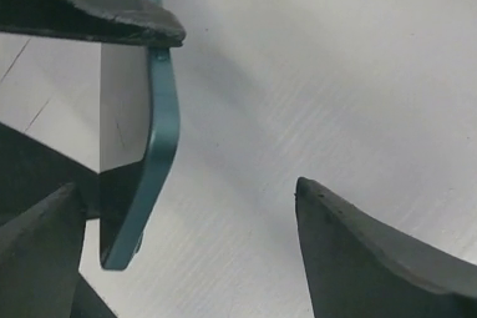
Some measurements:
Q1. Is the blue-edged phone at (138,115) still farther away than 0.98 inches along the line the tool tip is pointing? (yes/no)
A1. no

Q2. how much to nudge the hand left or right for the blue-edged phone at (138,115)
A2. left 1.4 centimeters

